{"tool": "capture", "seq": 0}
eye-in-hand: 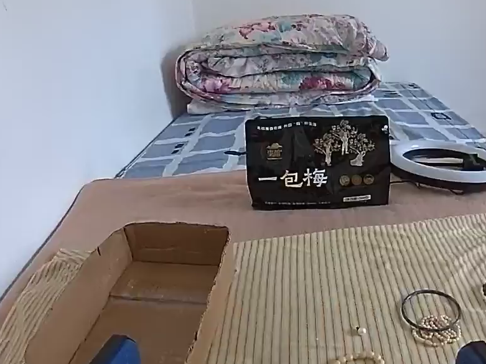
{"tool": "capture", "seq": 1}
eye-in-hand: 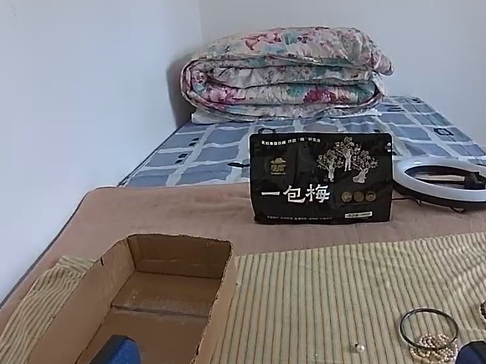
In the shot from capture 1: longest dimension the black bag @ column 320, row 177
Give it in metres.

0.238

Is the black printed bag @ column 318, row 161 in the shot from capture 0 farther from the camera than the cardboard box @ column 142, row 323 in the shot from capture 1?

Yes

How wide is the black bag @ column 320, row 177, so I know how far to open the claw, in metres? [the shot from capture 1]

0.151

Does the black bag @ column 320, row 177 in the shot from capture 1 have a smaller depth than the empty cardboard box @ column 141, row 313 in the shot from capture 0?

No

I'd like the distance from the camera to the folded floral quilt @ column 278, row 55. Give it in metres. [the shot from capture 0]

1.237

